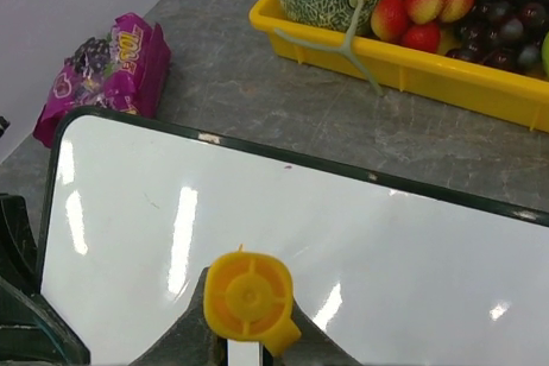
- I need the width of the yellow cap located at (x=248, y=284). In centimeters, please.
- 1.6 centimeters
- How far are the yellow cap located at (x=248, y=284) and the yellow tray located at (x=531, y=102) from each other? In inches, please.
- 15.5 inches
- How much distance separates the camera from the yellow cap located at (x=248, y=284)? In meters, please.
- 0.082 meters
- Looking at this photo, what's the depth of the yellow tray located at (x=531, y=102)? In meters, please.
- 0.380 meters
